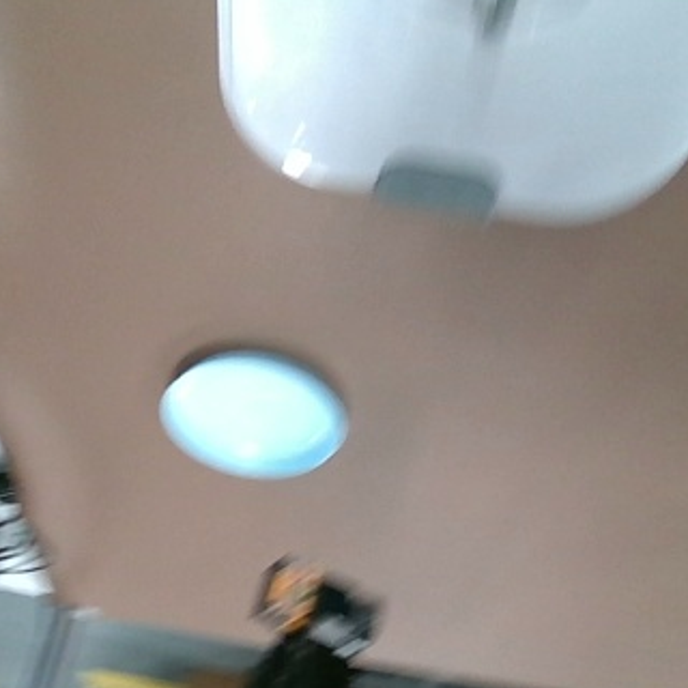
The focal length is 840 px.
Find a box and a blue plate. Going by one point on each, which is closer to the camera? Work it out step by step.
Box: pixel (510, 54), depth ≈ 37.8 cm
Blue plate: pixel (254, 416), depth ≈ 88.1 cm
Depths: 37.8 < 88.1
Closer to the camera: box
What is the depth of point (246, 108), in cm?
42.3
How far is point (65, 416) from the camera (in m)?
0.942
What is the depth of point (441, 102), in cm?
40.2
